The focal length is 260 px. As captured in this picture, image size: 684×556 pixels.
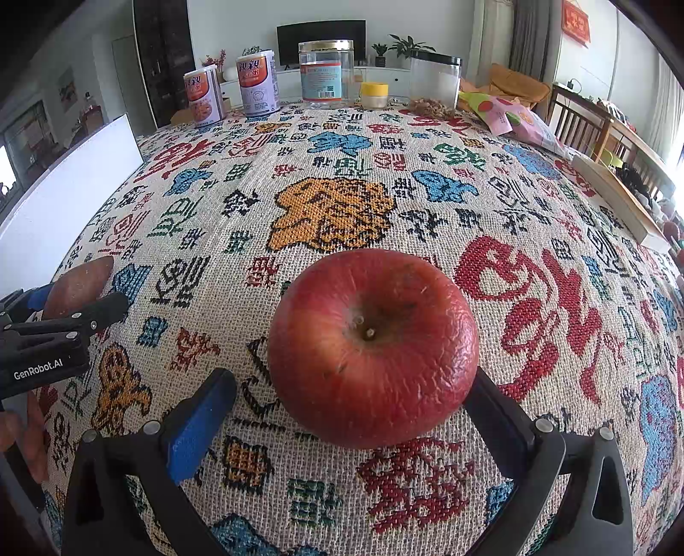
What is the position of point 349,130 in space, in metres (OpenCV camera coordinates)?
(0.005, -0.202, 0.281)

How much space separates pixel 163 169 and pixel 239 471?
35.4cm

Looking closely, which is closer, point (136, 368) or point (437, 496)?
point (437, 496)

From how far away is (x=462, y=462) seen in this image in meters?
0.084

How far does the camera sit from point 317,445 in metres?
0.092

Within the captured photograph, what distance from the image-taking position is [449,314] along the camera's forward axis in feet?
0.251

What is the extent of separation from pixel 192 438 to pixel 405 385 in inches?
2.68

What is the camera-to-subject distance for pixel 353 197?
0.187 meters

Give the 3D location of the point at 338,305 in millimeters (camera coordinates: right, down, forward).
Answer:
(-2, 3, 80)

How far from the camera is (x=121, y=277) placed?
14.8cm

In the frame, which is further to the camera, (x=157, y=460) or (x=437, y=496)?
(x=437, y=496)

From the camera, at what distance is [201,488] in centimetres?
7.6

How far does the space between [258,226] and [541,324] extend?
188 millimetres

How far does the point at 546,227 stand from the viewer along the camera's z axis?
0.164m

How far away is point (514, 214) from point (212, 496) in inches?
10.08

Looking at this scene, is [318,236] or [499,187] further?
[499,187]

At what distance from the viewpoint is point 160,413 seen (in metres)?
0.095

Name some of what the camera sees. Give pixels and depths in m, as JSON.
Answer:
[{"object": "red apple", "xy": [372, 347], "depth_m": 0.075}]
